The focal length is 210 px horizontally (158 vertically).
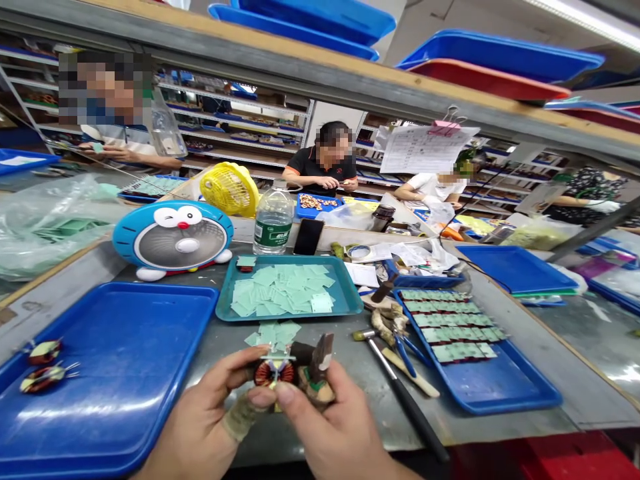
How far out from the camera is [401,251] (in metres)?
0.747

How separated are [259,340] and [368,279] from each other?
384 mm

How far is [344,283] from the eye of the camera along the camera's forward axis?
605 millimetres

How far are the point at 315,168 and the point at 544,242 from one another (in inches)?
47.83

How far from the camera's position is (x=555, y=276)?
2.755 feet

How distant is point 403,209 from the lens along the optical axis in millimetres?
1076

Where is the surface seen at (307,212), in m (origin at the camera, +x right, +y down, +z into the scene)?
(-0.062, -0.181, 1.021)

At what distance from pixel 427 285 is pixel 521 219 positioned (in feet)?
4.415

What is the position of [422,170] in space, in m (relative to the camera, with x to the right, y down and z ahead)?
(0.189, -0.170, 0.394)

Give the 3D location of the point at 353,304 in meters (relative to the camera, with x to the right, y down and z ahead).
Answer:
(0.083, 0.213, 0.533)

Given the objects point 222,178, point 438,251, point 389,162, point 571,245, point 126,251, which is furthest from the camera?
point 571,245

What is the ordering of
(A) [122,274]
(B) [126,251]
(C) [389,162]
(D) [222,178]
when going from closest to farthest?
(C) [389,162] < (B) [126,251] < (A) [122,274] < (D) [222,178]

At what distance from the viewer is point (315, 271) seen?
0.637 meters

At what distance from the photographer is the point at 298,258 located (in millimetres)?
656

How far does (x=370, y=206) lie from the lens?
1239 mm

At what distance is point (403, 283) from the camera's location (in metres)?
0.675

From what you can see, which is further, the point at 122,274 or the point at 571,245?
the point at 571,245

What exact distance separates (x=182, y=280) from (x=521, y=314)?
2.867ft

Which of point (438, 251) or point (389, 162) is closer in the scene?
point (389, 162)

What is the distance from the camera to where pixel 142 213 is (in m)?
0.397

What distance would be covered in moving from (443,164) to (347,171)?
42.01 inches

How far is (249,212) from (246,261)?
29.9cm

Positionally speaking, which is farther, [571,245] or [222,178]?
[571,245]
